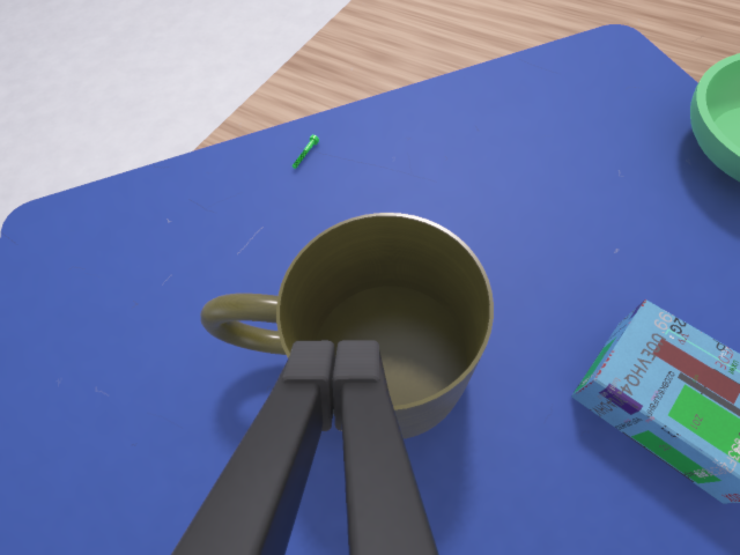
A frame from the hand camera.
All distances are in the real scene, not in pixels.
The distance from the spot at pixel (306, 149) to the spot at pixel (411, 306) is 12.0 cm.
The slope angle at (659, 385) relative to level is 0 deg.
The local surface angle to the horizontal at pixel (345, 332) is 0 deg.
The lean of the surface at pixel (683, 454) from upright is 0 deg.
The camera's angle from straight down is 29 deg.
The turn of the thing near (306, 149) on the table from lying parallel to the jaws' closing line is 63 deg.
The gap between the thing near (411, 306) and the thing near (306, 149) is 9.2 cm.
